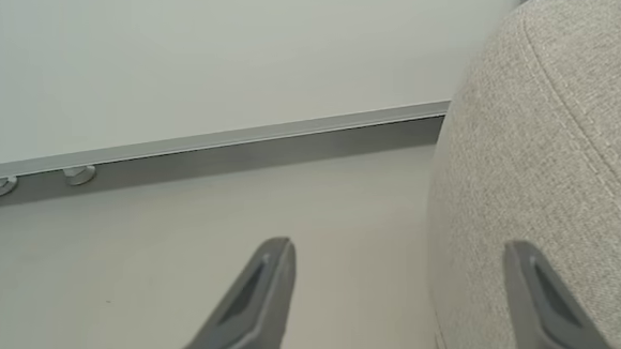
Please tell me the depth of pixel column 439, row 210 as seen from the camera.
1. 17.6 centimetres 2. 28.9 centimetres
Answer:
2
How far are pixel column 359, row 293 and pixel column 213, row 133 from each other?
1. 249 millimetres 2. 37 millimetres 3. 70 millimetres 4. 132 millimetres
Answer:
1
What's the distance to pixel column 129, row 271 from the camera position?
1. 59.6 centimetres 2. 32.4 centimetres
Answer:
1
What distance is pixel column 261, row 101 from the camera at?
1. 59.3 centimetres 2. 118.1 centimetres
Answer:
1
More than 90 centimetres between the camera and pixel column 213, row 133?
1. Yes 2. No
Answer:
2
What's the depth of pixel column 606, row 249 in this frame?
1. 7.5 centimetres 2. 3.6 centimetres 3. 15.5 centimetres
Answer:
3
